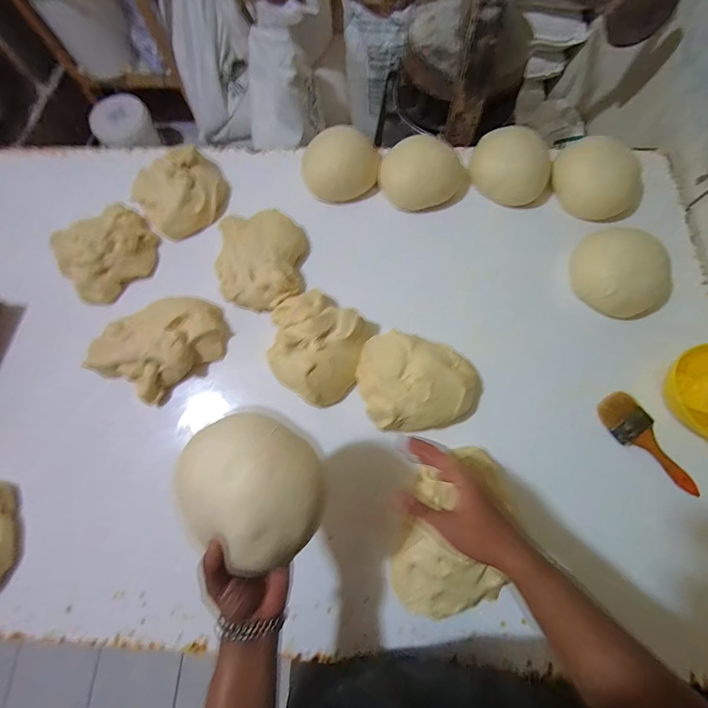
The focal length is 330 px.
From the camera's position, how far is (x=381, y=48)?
127.1cm

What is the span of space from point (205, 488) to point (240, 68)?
211.5 centimetres

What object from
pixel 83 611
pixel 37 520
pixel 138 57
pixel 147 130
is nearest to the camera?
pixel 83 611

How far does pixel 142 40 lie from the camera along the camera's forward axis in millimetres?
1594

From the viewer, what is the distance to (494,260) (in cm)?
75.1

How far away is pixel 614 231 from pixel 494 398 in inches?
15.83

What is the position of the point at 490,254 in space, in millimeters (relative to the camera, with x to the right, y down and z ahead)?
(312, -228, 752)

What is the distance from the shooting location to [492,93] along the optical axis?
69.9 centimetres

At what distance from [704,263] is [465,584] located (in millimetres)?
792

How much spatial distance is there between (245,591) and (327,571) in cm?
23.5

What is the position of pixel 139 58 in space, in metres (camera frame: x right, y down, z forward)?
(-1.096, -1.507, 1.684)

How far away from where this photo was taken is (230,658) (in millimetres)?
337

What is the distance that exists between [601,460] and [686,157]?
69.9cm

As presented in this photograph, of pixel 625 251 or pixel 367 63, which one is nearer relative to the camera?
pixel 625 251

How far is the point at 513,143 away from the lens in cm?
69.4

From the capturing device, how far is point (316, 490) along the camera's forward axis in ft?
1.096

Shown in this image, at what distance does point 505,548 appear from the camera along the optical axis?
1.076ft

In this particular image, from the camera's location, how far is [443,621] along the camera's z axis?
1.643ft

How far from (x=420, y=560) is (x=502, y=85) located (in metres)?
0.939

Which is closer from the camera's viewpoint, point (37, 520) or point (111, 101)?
point (37, 520)

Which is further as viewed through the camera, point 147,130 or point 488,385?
point 147,130

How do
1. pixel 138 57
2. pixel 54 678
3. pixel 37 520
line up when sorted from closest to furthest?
pixel 37 520
pixel 54 678
pixel 138 57

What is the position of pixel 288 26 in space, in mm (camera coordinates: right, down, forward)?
(-276, -1381, 1390)
